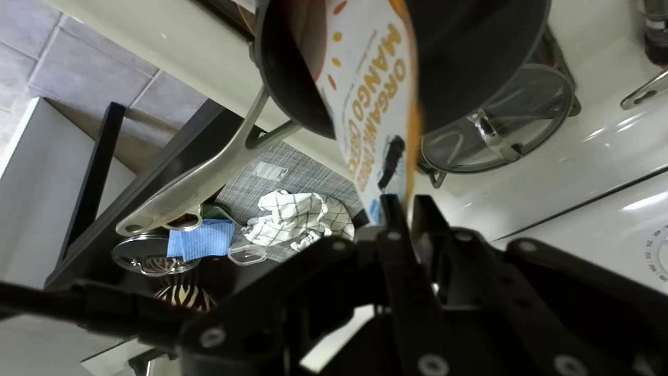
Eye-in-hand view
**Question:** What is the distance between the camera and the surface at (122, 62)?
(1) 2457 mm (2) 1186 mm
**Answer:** (2) 1186 mm

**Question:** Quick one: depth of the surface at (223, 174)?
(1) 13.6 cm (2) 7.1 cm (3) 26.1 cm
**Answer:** (3) 26.1 cm

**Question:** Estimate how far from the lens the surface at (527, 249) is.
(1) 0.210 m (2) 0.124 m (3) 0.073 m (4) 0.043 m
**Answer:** (2) 0.124 m

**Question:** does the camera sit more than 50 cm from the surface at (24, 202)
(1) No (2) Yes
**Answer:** (2) Yes

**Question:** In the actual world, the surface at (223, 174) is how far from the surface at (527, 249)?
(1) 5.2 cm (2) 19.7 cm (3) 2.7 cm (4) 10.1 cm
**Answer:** (2) 19.7 cm

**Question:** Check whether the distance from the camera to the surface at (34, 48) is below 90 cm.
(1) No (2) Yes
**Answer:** (1) No

